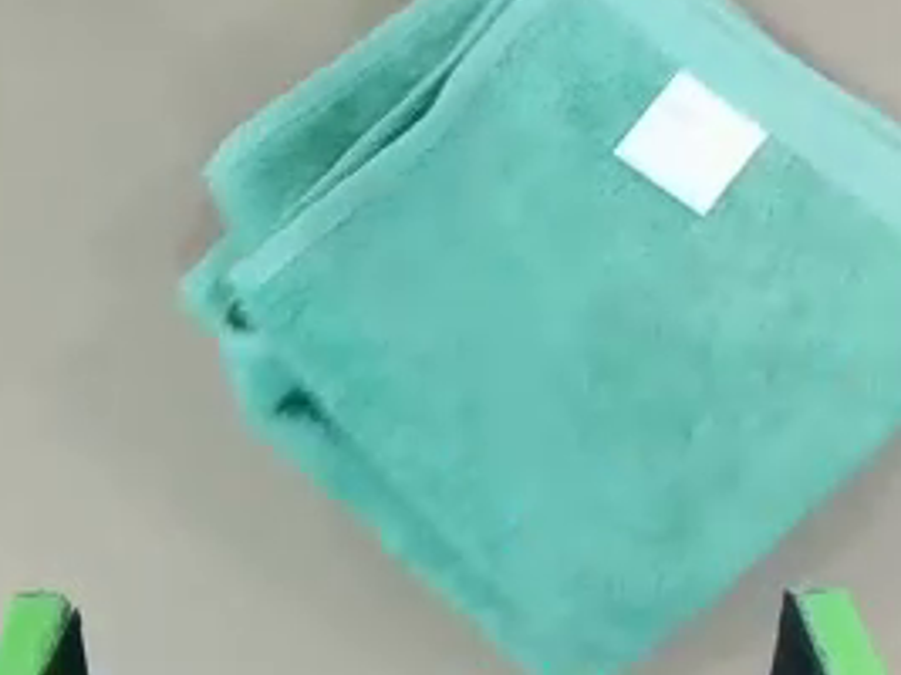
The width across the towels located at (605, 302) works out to 7.4 in.
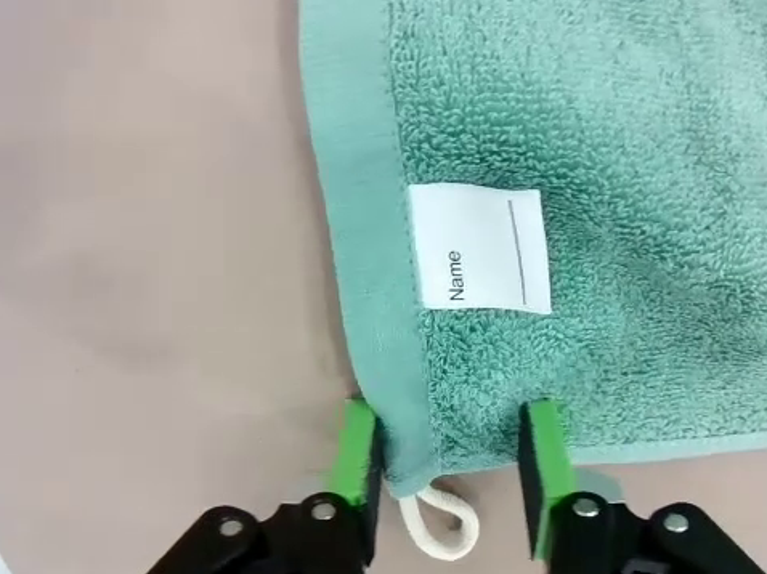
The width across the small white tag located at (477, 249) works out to 1.2 in.
